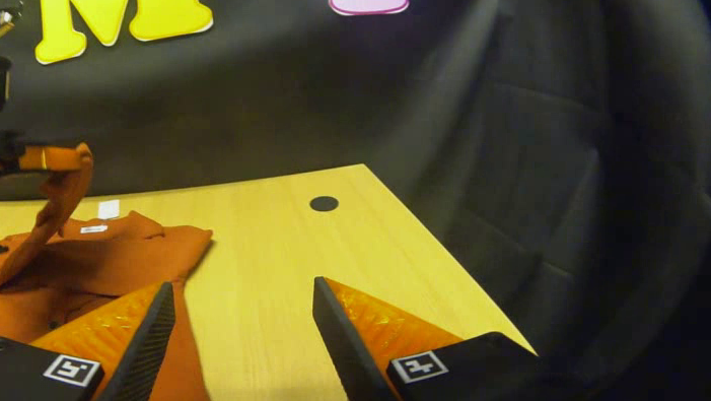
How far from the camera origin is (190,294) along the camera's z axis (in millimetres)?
380

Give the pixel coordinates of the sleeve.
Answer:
(40, 228)

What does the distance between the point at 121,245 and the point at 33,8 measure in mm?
553

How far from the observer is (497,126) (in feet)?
2.522

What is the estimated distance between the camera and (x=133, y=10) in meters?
0.367

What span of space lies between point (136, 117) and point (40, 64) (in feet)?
0.804

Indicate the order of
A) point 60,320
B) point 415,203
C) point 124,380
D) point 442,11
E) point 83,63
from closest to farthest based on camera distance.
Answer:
point 124,380 < point 60,320 < point 83,63 < point 442,11 < point 415,203

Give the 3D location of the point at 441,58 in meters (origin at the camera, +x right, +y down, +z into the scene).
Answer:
(0.221, -0.344, 0.667)

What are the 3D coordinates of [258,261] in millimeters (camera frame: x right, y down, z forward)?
(-138, 105, 461)

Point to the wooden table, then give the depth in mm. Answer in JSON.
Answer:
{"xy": [263, 259], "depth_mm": 467}

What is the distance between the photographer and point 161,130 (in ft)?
1.726

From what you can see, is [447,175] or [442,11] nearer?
[442,11]

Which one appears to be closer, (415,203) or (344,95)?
(344,95)

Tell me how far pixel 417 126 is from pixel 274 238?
453mm

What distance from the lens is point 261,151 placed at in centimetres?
65.1

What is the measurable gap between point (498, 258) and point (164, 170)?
2.857 feet

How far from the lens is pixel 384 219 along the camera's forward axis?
57.2 centimetres

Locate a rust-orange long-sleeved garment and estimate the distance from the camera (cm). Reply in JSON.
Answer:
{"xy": [80, 269], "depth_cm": 34.9}

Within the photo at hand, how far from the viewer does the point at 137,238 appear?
46.5cm

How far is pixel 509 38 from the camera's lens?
648mm
